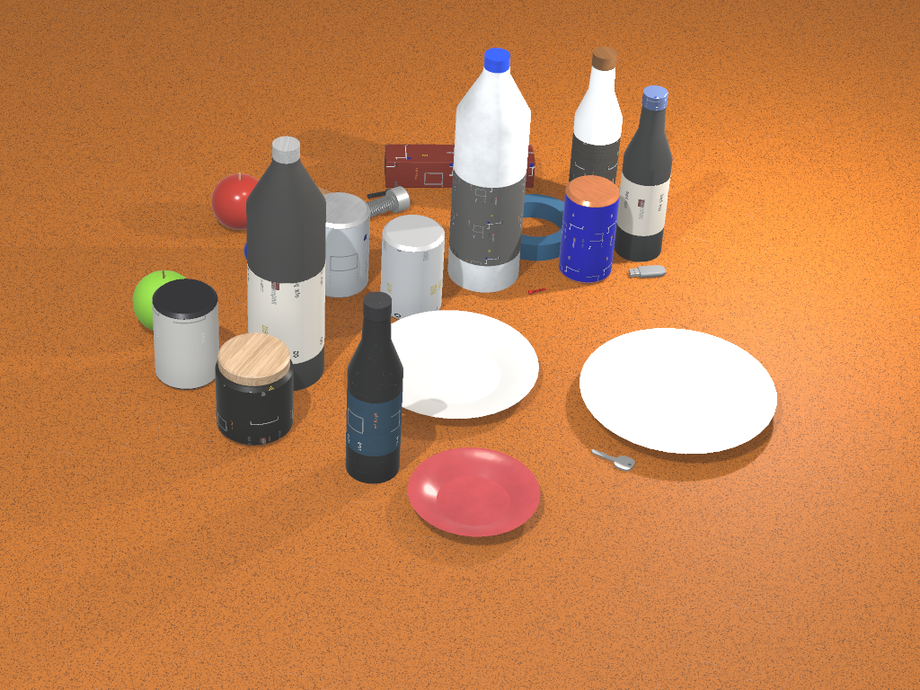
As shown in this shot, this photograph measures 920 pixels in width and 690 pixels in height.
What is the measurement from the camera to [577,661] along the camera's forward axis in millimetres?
2294

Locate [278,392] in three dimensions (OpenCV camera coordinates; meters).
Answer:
(-0.200, 0.052, 2.489)

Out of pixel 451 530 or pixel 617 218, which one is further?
pixel 617 218

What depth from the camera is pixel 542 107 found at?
10.211 feet

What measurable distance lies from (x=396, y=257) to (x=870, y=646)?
2.386 feet

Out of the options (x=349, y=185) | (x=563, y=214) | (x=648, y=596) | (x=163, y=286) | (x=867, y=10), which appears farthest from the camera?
(x=867, y=10)

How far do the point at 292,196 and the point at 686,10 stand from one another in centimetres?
107.4

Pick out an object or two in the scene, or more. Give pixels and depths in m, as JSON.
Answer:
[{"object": "bottle", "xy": [288, 260], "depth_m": 2.493}]

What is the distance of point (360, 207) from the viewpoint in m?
2.711

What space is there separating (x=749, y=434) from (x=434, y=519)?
38.7 centimetres

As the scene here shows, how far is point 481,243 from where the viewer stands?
272.8 centimetres

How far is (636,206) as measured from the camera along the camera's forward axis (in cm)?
278.9

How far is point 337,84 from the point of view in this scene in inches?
123.35

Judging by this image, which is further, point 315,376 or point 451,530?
point 315,376

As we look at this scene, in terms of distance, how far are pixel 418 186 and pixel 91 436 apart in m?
0.627

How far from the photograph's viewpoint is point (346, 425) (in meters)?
2.475

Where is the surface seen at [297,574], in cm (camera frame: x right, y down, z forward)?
(-17.0, 24.0, 237.3)

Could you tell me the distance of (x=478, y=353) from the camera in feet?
8.770
